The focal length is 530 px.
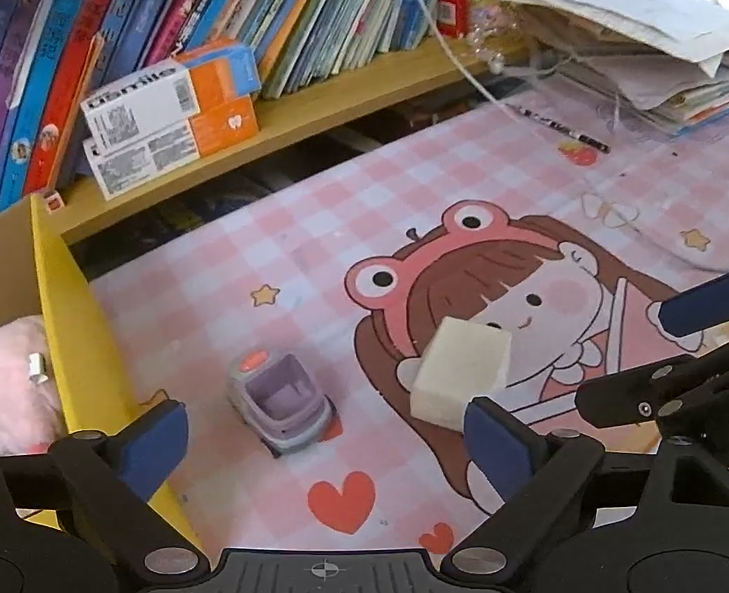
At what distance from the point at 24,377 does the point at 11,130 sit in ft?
0.85

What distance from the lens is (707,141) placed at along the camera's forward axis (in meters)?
0.45

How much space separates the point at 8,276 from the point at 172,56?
9.42 inches

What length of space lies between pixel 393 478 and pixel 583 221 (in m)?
0.25

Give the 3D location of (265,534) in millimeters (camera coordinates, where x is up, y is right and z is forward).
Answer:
(-120, -48, 242)

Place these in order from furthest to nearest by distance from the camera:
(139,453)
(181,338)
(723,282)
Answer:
1. (181,338)
2. (723,282)
3. (139,453)

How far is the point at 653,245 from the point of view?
35.5 cm

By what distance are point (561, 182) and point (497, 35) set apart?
9.37 inches

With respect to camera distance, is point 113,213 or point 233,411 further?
point 113,213

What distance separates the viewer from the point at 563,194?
15.95 inches

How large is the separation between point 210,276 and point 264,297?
0.168 ft

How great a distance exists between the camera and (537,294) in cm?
33.5

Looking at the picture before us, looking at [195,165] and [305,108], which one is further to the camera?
[305,108]

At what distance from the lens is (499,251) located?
0.37 m

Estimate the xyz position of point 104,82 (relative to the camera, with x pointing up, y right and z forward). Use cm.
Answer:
(18.3, -22.1, 38.4)

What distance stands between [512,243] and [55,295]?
29.9cm

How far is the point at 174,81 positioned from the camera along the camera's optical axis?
1.207 ft

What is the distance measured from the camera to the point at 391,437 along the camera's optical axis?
0.28 m

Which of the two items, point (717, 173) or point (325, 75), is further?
point (325, 75)

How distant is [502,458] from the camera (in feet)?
0.37

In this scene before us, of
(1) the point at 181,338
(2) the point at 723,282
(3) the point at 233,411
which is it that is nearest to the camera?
(2) the point at 723,282

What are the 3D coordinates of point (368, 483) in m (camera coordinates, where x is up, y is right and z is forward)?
(-0.096, 0.003, 0.258)

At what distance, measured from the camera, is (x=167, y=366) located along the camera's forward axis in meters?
0.32
